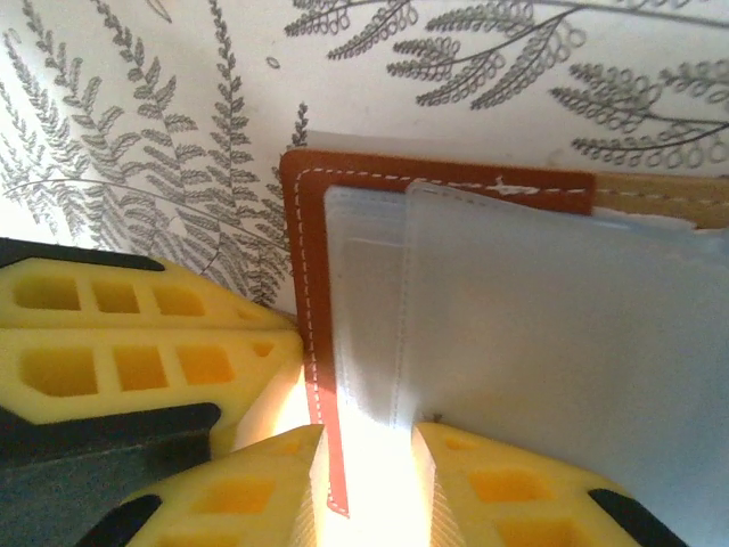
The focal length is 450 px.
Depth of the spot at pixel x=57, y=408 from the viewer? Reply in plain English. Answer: Its depth is about 6.2 cm.
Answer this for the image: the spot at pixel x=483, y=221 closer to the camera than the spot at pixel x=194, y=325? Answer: yes
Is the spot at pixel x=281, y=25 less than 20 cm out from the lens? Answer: yes
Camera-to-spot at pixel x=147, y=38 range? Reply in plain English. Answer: About 10.1 cm from the camera.
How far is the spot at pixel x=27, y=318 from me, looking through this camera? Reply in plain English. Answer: I'd say 7.3 cm.
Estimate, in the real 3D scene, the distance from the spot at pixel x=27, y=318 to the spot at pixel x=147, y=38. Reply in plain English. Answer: That's roughly 6.7 cm.
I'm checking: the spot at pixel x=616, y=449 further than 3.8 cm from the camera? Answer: yes
